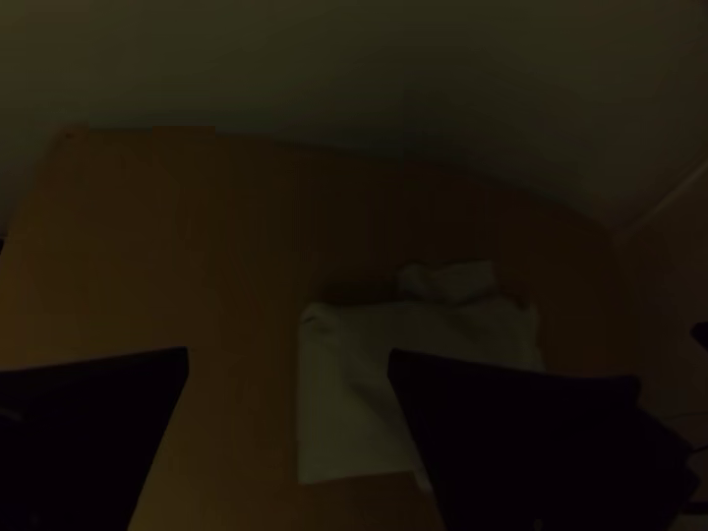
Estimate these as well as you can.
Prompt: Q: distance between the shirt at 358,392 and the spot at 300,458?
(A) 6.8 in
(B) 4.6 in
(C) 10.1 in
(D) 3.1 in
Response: (D)

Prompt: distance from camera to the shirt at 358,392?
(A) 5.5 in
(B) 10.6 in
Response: (B)

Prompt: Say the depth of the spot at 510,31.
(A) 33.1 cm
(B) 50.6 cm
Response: (A)

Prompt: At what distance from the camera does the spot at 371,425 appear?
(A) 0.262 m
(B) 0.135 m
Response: (A)

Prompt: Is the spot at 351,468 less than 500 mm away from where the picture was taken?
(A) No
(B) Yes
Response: (B)

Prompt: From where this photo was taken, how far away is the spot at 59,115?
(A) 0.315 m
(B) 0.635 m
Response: (A)

